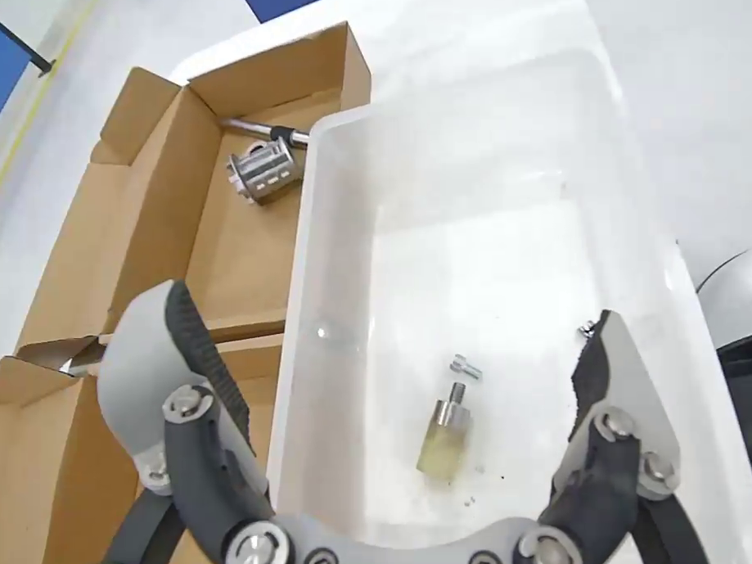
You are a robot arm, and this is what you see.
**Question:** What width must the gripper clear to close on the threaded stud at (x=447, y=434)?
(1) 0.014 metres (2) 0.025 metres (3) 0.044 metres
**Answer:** 2

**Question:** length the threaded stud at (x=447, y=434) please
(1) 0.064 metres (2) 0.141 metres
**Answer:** 1

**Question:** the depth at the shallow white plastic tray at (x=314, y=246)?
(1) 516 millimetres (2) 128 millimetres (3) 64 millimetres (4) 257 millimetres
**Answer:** 4

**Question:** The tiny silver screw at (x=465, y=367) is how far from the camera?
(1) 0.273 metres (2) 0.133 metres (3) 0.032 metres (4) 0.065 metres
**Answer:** 1

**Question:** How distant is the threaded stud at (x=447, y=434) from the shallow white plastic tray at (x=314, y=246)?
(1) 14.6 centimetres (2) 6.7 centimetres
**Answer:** 1

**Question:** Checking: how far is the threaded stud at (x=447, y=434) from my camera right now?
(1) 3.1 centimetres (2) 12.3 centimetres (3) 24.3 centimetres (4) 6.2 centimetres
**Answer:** 3

